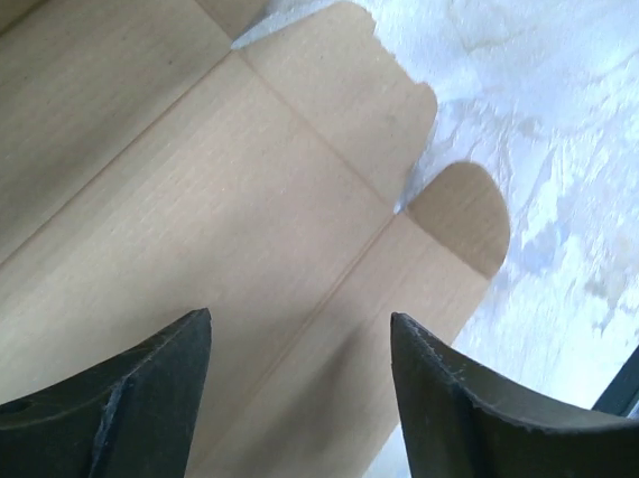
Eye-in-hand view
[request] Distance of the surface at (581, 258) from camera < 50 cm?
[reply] Yes.
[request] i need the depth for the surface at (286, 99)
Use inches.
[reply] 6.8 in.
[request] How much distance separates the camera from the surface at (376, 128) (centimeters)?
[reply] 18.4 cm.
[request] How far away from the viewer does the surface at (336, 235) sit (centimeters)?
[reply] 17.5 cm.
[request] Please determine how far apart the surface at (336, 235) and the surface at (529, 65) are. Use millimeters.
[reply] 135 mm.
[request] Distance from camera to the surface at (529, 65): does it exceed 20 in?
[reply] No.
